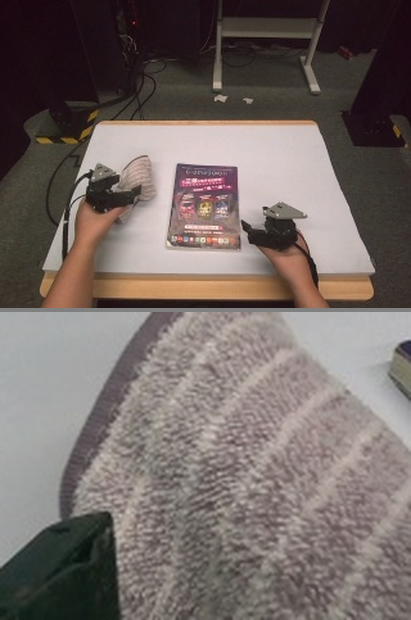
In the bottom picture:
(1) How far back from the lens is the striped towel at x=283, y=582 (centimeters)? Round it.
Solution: 10 centimeters
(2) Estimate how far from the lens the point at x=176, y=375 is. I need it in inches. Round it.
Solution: 5 inches
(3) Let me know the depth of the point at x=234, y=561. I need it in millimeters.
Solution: 103 millimeters
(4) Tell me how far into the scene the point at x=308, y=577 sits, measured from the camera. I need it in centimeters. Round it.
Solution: 10 centimeters
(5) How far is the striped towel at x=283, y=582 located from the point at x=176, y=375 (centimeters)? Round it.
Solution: 5 centimeters
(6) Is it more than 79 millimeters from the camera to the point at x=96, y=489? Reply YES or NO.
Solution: YES
